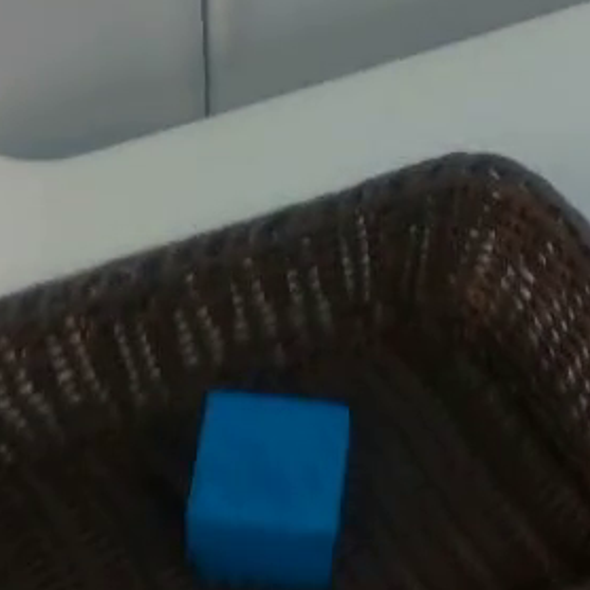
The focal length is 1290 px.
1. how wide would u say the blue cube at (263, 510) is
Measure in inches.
About 1.9 in across.
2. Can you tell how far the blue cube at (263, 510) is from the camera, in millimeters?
The depth is 418 mm.
